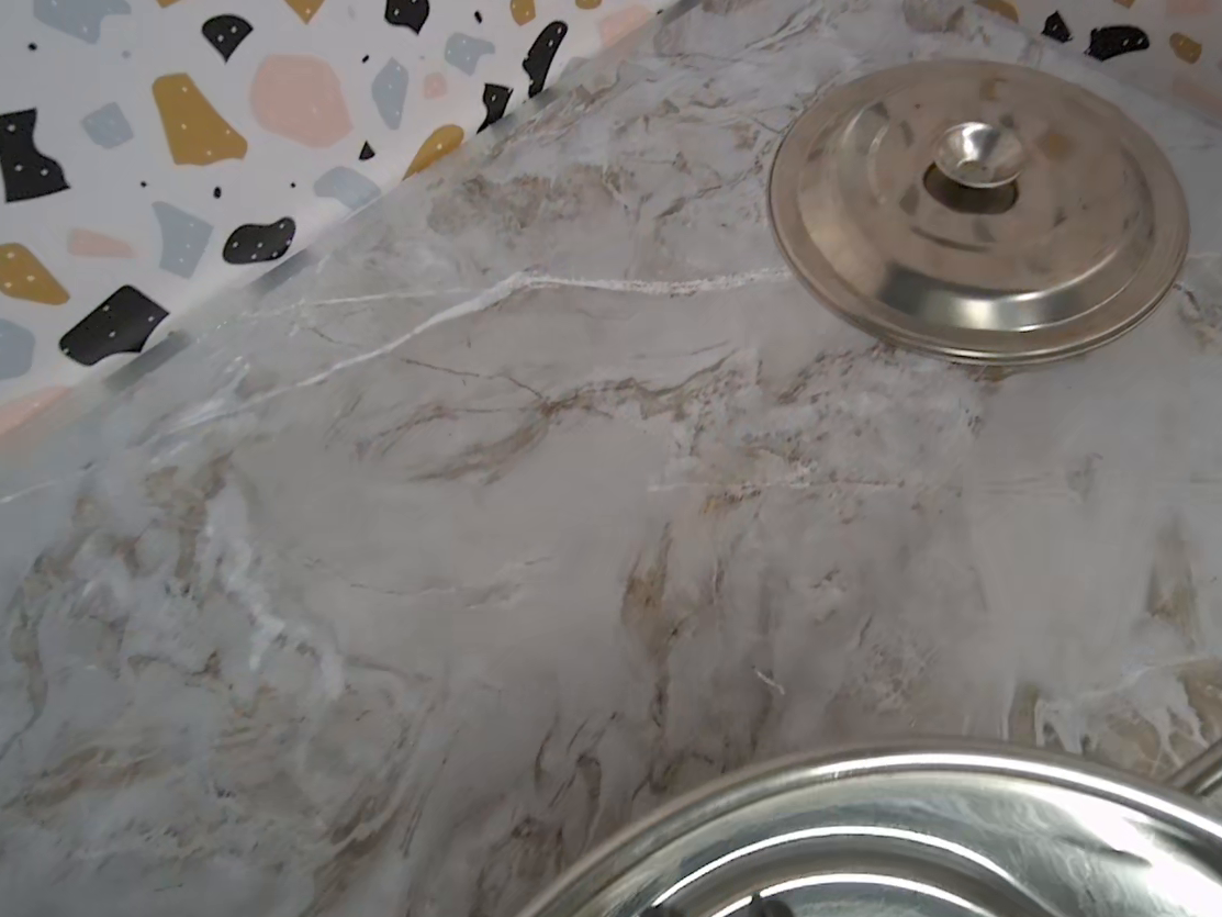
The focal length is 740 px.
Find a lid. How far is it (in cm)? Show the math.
Pixel: (978, 210)
Endpoints: (770, 181), (1187, 241)
Span in the image = √((1187 - 770)² + (241 - 181)²) = 421 px
Actual span ≈ 26.1 cm
Depth = focal length · actual span / span in the image = 740 · 26.1 / 421 = 45.9 cm
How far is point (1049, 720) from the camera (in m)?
0.332
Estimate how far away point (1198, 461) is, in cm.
39.0
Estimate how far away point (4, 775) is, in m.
0.334
